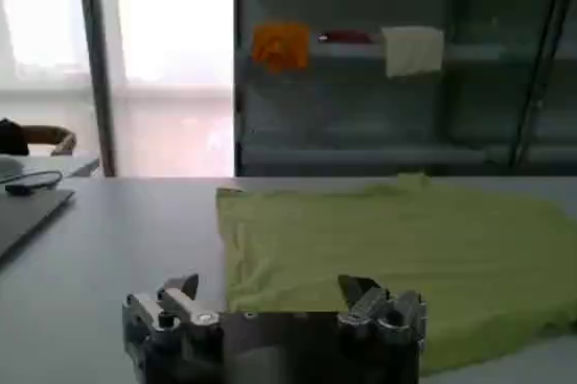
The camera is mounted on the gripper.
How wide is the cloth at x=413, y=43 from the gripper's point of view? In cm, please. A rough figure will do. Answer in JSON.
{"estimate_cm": 20}
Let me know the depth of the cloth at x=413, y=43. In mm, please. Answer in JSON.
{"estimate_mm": 1138}
